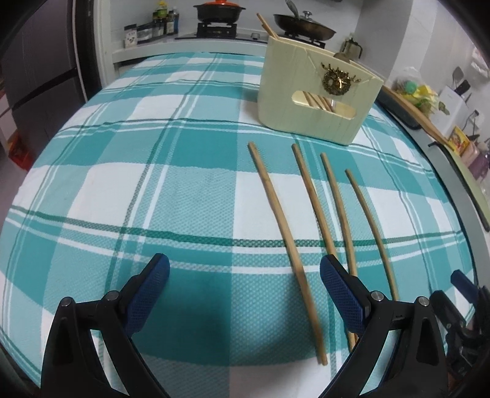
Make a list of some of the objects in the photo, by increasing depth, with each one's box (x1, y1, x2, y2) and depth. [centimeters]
- wooden chopstick: [345, 169, 399, 301]; 13.9 cm
- wooden chopstick: [292, 144, 337, 257]; 15.5 cm
- cream utensil holder: [258, 36, 383, 145]; 17.1 cm

